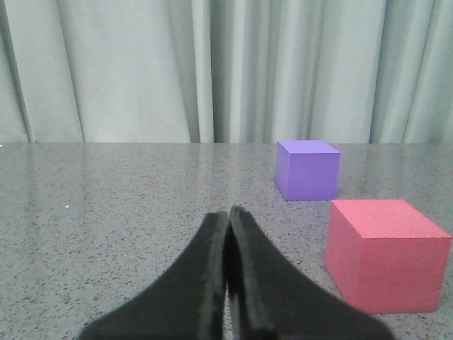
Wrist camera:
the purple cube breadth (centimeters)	7.9
